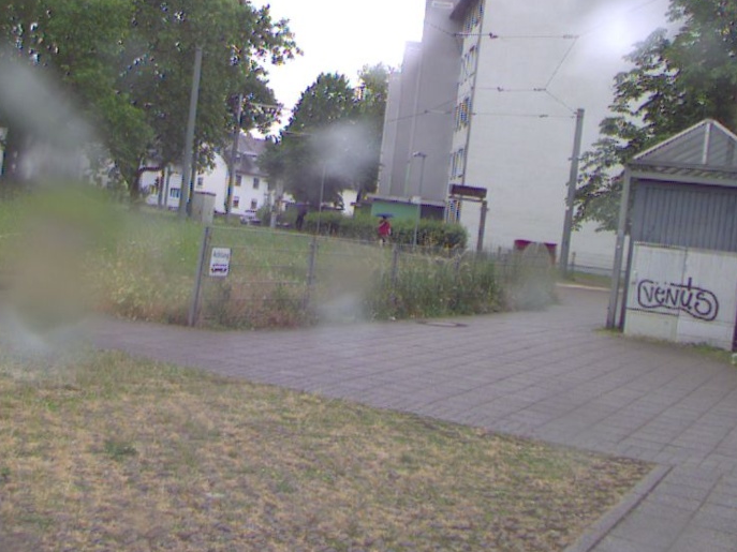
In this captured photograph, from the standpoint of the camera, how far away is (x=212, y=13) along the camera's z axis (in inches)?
1676

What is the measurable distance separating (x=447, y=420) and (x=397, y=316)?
819 centimetres

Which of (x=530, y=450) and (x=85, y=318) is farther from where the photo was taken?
(x=85, y=318)

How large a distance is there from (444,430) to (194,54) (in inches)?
1423

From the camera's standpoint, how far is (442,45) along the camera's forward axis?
63.6 metres

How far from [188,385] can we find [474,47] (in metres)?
50.4

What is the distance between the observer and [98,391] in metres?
7.41

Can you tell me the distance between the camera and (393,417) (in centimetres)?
788

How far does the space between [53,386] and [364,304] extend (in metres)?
8.45

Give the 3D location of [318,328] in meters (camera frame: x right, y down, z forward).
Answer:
(-0.66, 0.64, 13.41)

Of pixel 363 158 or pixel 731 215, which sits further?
pixel 363 158

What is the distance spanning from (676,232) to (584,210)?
2930cm

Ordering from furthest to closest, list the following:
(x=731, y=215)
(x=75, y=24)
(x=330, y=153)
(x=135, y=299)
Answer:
(x=330, y=153) → (x=75, y=24) → (x=731, y=215) → (x=135, y=299)

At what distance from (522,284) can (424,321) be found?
5.97 m

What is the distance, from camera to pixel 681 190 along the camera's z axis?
1647cm

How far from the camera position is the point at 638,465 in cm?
733

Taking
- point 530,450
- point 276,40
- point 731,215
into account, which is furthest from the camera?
point 276,40

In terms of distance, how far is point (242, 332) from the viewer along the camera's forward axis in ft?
39.5

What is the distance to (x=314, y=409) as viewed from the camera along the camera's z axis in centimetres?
787

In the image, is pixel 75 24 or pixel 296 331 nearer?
pixel 296 331

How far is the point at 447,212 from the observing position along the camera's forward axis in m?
60.3

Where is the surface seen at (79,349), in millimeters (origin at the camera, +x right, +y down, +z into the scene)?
(-2548, 621, 9123)

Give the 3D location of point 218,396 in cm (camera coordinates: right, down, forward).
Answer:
(-115, 87, 794)
